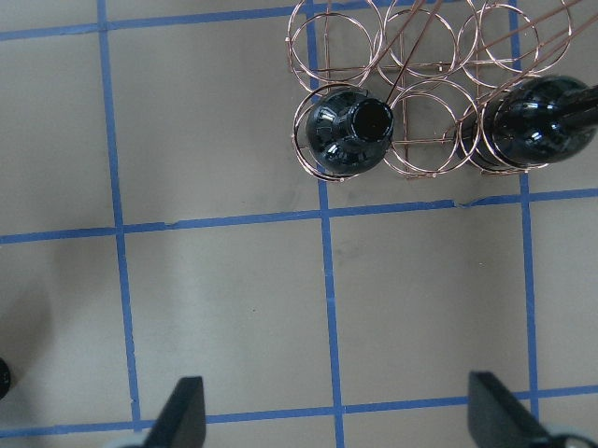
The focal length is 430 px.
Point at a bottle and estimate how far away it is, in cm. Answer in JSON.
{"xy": [349, 123], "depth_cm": 25.9}
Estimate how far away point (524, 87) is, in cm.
36.4
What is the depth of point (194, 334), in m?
0.524
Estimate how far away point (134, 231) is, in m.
0.519
